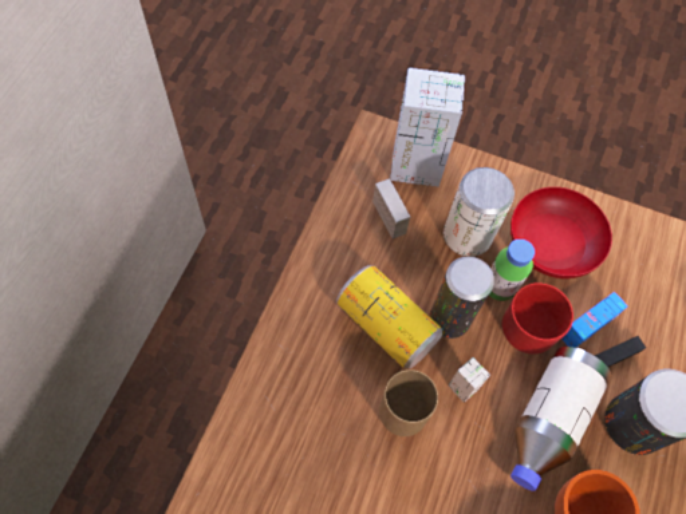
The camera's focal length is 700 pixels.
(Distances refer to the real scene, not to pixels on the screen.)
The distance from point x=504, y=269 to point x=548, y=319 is 4.3 inches.
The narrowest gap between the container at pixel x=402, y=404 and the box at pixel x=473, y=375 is 1.4 inches.
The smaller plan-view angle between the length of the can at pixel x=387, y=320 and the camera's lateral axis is 46 degrees.
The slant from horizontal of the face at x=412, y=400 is 0 degrees.
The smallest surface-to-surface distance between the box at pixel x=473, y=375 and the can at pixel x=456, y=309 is 1.7 inches.
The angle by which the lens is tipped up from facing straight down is 26 degrees.
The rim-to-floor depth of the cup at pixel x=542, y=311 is 2.1 inches.
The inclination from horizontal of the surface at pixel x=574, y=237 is 0 degrees.
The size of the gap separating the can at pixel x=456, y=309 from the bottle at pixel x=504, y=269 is 1.5 inches.
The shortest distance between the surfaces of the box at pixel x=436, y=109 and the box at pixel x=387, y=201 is 1.1 inches.
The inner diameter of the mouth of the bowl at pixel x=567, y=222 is 5.1 inches.
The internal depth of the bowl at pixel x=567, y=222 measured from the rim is 1.3 inches.
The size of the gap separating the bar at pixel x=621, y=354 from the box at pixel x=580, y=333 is 0.8 inches.
